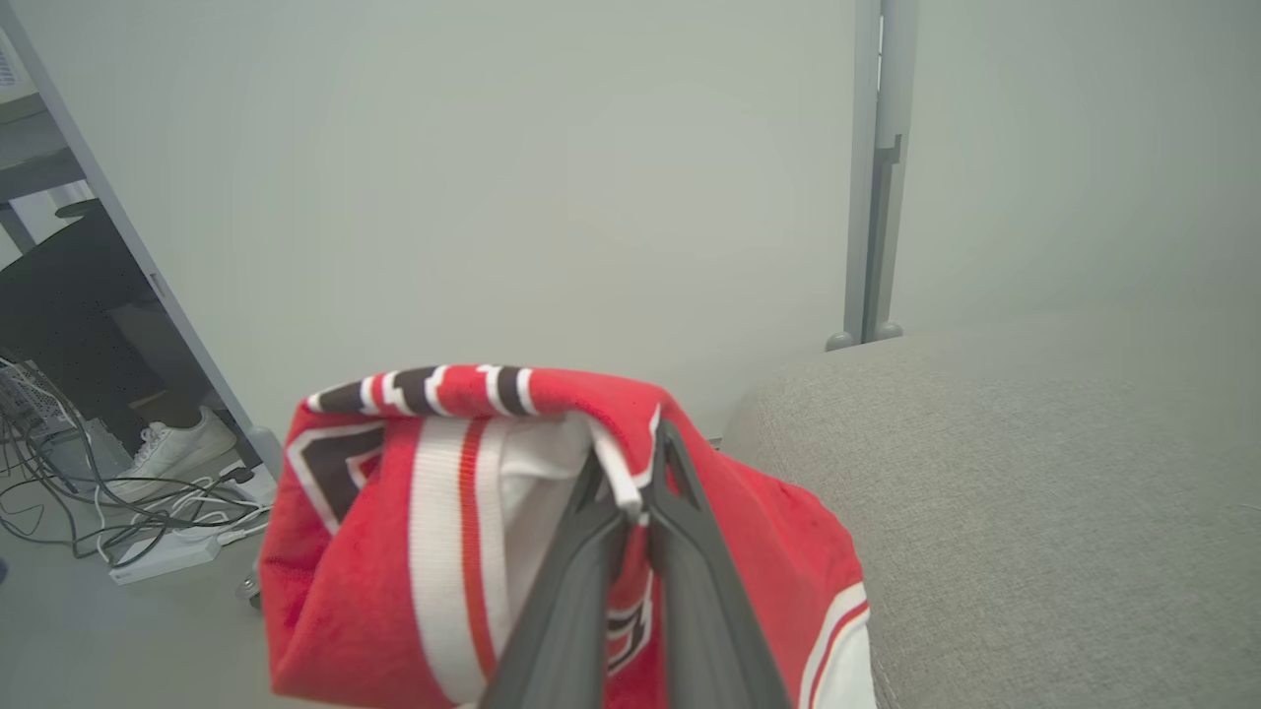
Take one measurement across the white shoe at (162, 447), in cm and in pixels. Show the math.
Physical span ≈ 14.1 cm
Endpoints: (150, 424), (178, 474)
Apparent span = √((178 - 150)² + (474 - 424)²) = 57 px
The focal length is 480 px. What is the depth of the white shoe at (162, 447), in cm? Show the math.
Distance = focal length × physical span / apparent span = 480 × 14.1 / 57 = 118.7 cm
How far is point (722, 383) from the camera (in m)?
0.789
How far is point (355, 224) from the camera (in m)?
0.639
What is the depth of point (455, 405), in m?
0.085
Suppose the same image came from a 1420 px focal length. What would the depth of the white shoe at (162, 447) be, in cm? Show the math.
Distance = focal length × physical span / apparent span = 1420 × 14.1 / 57 = 351.3 cm
